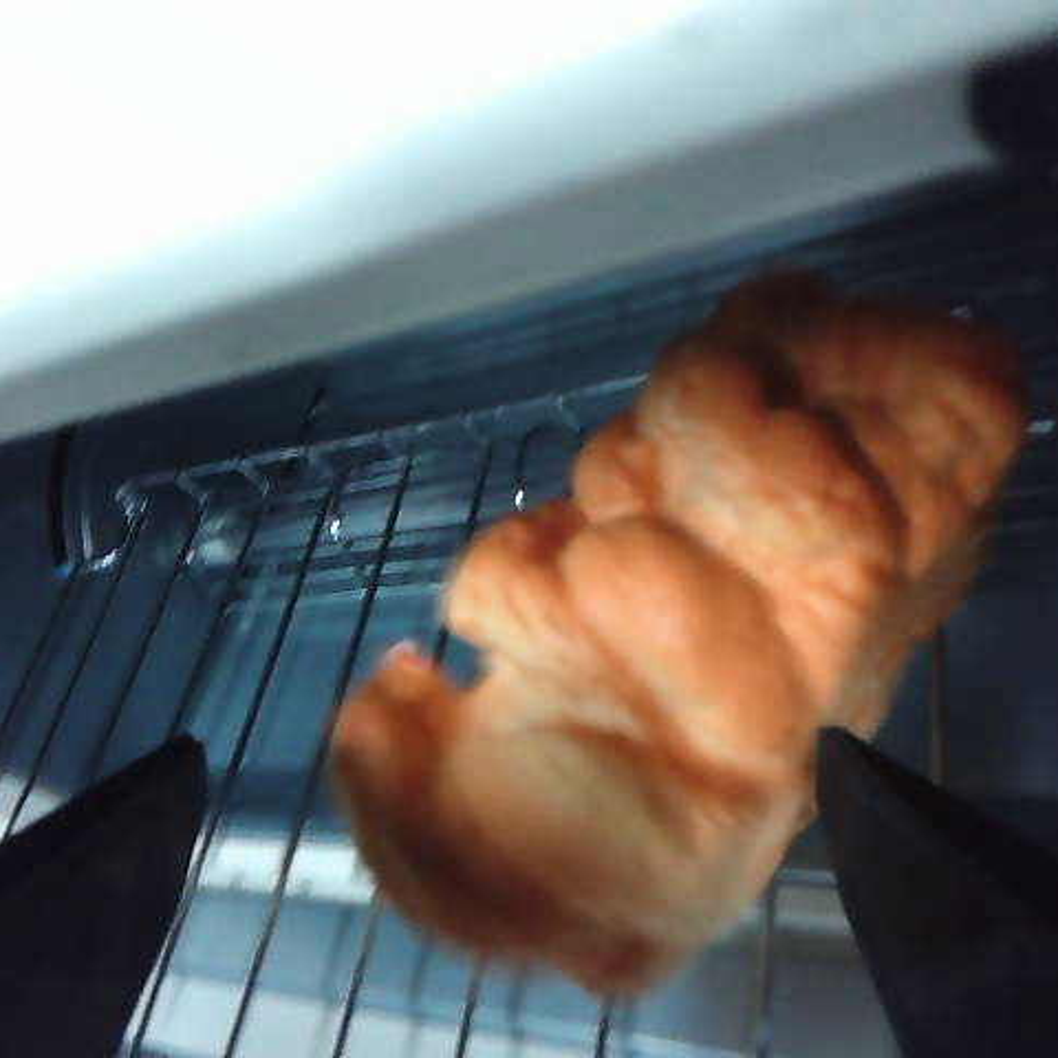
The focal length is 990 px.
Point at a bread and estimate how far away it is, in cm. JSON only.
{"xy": [713, 640], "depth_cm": 11.3}
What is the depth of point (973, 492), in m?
0.123
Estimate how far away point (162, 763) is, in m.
0.111
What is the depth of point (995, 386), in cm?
12.2
